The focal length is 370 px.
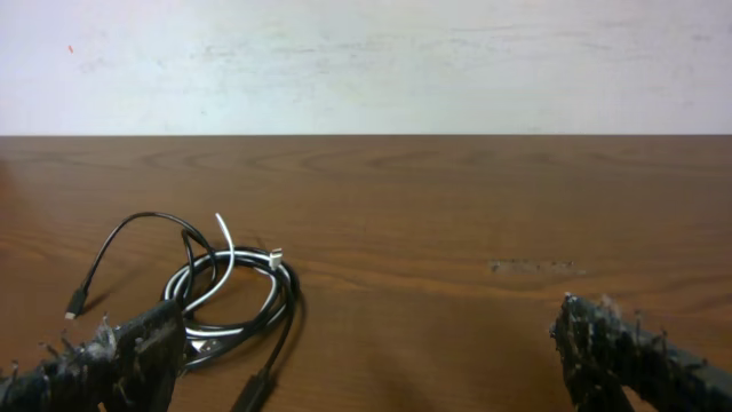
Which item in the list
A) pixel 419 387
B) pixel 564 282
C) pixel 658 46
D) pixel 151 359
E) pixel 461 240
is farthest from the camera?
pixel 658 46

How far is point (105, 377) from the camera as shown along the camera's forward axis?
0.07m

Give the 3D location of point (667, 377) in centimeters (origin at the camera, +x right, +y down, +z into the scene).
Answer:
(5.0, 2.8, 6.0)

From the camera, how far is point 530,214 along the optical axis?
1.299 feet

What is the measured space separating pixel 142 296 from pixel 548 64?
1.823 feet

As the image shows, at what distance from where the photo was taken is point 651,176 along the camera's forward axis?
43.3 centimetres

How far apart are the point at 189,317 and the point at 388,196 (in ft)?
0.82

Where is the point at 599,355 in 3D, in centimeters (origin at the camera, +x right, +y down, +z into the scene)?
(4.7, 3.0, 7.2)

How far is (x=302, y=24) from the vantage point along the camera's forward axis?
0.54 m

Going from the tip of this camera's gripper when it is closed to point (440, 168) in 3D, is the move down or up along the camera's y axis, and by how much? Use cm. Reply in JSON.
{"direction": "up", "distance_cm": 8.2}

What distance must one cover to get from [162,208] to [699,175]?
0.65m

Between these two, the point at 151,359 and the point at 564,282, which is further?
the point at 564,282

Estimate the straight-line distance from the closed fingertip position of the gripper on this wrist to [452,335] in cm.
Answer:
20.7

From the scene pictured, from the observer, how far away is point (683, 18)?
0.45m

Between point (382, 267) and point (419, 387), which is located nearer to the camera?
point (419, 387)

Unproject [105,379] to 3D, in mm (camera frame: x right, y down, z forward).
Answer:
(-48, 33, 69)

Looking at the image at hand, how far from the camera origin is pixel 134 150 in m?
0.66

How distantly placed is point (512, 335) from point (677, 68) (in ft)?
1.47

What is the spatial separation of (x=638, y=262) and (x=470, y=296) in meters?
0.15

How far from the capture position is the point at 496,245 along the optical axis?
36.0 centimetres

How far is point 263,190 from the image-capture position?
49.3 centimetres

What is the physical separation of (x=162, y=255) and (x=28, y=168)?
454 millimetres

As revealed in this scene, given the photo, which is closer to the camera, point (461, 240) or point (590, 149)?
point (461, 240)

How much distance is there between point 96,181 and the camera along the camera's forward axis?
0.57 m

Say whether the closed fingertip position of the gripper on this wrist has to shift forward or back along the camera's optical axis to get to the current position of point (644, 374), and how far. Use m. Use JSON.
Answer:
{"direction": "back", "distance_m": 0.032}

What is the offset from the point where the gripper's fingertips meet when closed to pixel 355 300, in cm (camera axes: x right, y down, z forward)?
(-0.6, 4.7, 22.3)

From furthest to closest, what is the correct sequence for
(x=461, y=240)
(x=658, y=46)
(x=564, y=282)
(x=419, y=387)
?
(x=658, y=46) > (x=461, y=240) > (x=564, y=282) > (x=419, y=387)
